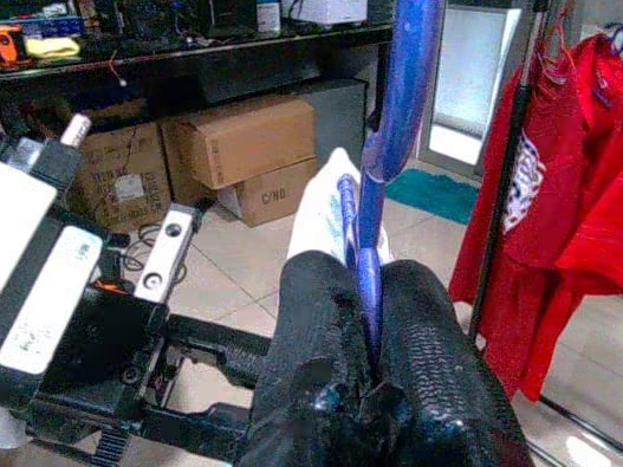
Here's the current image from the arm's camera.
Looking through the camera, point (577, 281) is about 73.2 centimeters away.
Looking through the camera, point (363, 284) is about 8.3 centimeters away.
Looking through the camera, point (385, 455) is about 6.1 centimeters away.
Looking through the camera, point (558, 114) is about 74.3 centimeters away.
Looking through the camera, point (524, 212) is about 84.8 centimeters away.
Looking through the camera, point (427, 446) is about 5.7 centimeters away.
The distance between the lens and point (523, 384) is 89.2 centimeters.
